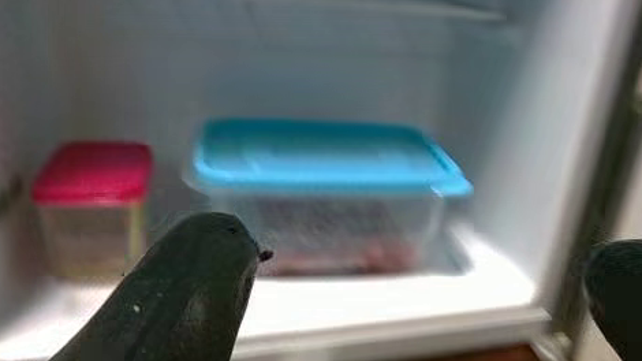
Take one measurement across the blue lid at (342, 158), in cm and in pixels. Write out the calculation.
Physical size ≈ 18.8 cm
Endpoints: (194, 153), (454, 162)
Size in the image = sqrt((454 - 194)^2 + (162 - 153)^2) = 260 px
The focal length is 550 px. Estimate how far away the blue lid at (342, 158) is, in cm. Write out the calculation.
Depth = focal length * physical size / size in the image = 550 * 18.8 / 260 = 39.8 cm
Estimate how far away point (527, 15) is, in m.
0.400
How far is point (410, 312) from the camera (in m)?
0.380
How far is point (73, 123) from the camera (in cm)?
42.1
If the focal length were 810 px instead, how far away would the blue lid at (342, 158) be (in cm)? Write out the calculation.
Depth = focal length * physical size / size in the image = 810 * 18.8 / 260 = 58.6 cm
